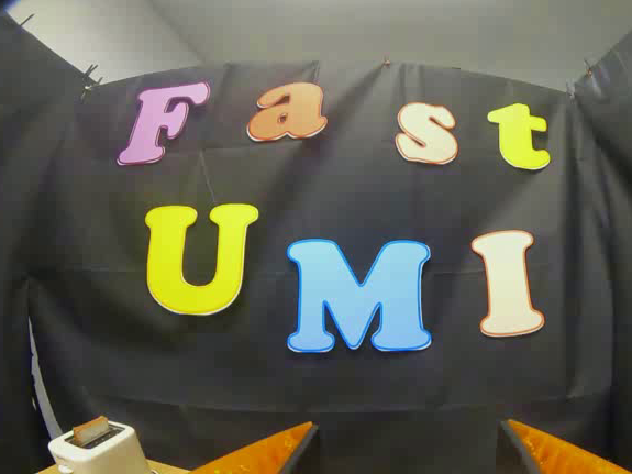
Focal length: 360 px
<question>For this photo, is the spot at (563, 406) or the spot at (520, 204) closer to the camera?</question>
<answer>Going with the spot at (563, 406).</answer>
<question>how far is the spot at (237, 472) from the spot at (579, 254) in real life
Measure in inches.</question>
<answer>Looks like 37.2 inches.</answer>
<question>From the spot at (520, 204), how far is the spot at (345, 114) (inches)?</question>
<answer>They're about 21.9 inches apart.</answer>
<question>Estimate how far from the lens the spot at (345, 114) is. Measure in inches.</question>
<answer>38.3 inches.</answer>
